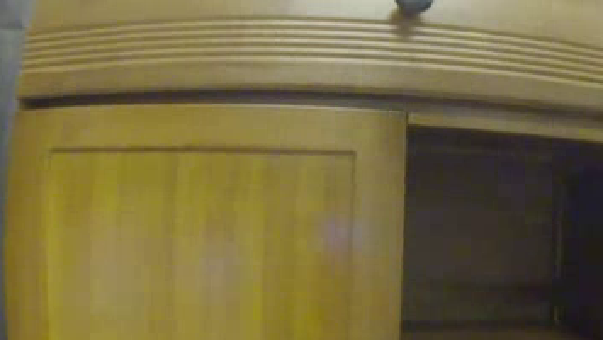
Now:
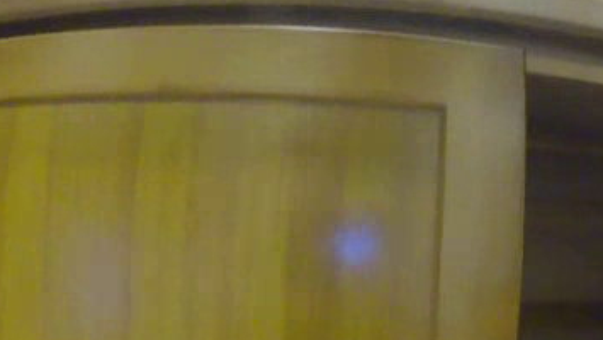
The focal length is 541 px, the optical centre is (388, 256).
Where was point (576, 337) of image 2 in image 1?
[525, 310]
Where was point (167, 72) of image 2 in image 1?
[188, 136]
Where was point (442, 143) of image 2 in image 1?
[352, 176]
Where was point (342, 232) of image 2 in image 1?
[293, 229]
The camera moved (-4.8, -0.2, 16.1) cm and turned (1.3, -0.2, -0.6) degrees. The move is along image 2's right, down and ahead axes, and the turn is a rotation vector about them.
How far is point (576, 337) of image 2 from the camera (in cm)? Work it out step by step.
Same point in image 1: (525, 310)
Lens distortion: too large to triangulate
Depth by eye: about 65.1 cm
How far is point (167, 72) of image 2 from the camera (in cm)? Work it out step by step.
Same point in image 1: (188, 136)
Lens distortion: too large to triangulate
Depth by eye: about 20.6 cm
